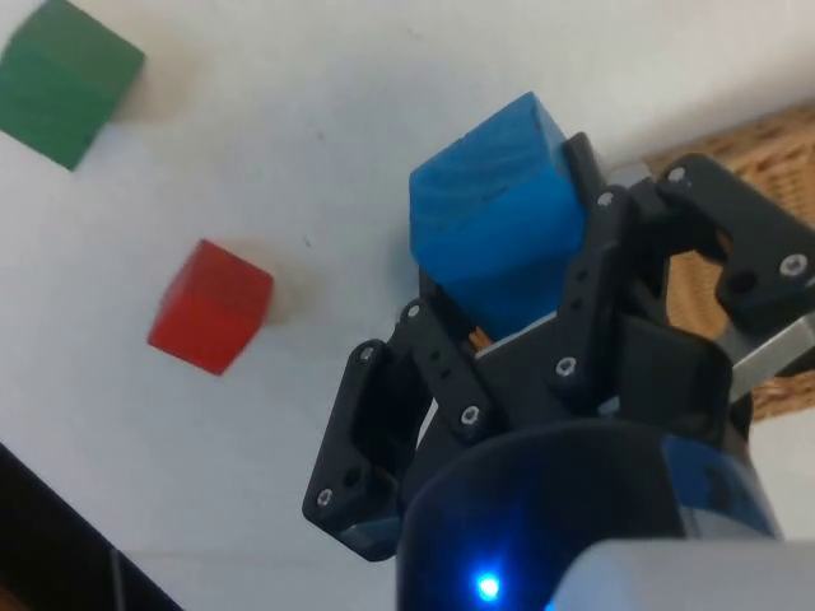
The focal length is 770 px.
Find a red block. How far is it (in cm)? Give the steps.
Position in the image: (213, 308)
Endpoints: (186, 360), (240, 259)
Apparent size = √((240 − 186)² + (360 − 259)²) = 115 px
True size ≈ 6.7 cm
Distance from the camera = focal length × true size / apparent size = 770 × 6.7 / 115 = 44.9 cm
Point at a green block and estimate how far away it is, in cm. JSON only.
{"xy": [69, 70], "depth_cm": 33.7}
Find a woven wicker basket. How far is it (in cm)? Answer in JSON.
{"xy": [771, 152], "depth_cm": 34.7}
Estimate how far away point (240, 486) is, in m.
0.610
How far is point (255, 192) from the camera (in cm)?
43.5
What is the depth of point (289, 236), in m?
0.454
